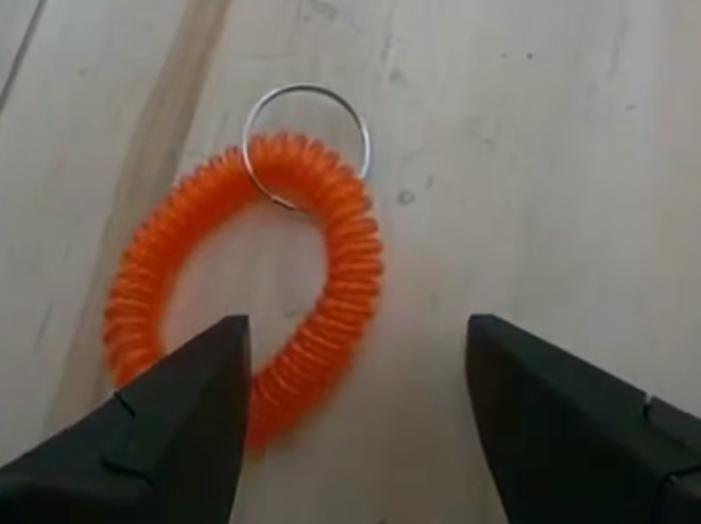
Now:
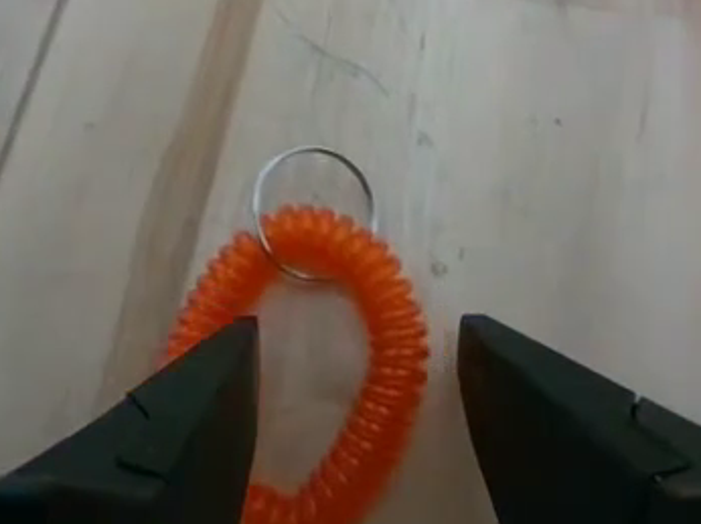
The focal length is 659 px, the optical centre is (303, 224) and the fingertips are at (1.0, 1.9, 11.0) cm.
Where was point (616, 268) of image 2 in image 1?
[583, 195]
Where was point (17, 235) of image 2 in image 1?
[11, 172]
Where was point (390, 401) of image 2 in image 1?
[342, 314]
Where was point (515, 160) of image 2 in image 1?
[486, 94]
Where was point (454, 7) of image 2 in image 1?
out of view
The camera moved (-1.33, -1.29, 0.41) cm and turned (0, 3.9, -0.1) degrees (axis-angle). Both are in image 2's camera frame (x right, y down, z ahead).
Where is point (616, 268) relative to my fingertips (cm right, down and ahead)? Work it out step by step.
Match in image 1: (583, 195)
Lens distortion: small
Without the rotation = (583, 195) rotated by (0, -3.9, 0.1) degrees = (532, 196)
Shift in x = 532 - 616 = -84 px
Pixels from centre = 532 - 303 = 229 px
Depth = (focal length * move right - pixels from centre * move ahead) / shift = (659 * (-1.33) - 229 * 0.41) / (-84) = (-876.47 - 93.89) / (-84) = -970.36 / (-84) = 11.6 cm
Right of the camera = (x - centre x) * depth / focal length = (616 - 303) * 11.6 / 659 = 5.5 cm
Down from the camera = (y - centre y) * depth / focal length = (268 - 224) * 11.6 / 659 = 0.8 cm
Offset = (right, down, depth) - fingertips = (5.5, 0.8, 11.6) - (1.0, 1.9, 11.0) = (4.5, -1.1, 0.6) cm
Between the fingers? maybe
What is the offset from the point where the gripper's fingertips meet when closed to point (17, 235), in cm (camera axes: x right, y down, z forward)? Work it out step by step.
Match in image 1: (11, 172)
Lens distortion: small
Without the rotation = (11, 172) rotated by (0, -3.9, 0.1) degrees = (-44, 170)
Shift in y = 170 - 235 = -65 px
Pixels from centre = 170 - 224 = -54 px
Depth = (focal length * move down - pixels from centre * move ahead) / shift = (659 * (-1.29) - (-54) * 0.41) / (-65) = (-850.11 - (-22.14)) / (-65) = -827.97 / (-65) = 12.7 cm
Right of the camera = (x - centre x) * depth / focal length = (17 - 303) * 12.7 / 659 = -5.5 cm
Down from the camera = (y - centre y) * depth / focal length = (235 - 224) * 12.7 / 659 = 0.2 cm
Offset = (right, down, depth) - fingertips = (-5.5, 0.2, 12.7) - (1.0, 1.9, 11.0) = (-6.5, -1.7, 1.7) cm
Between the fingers? no
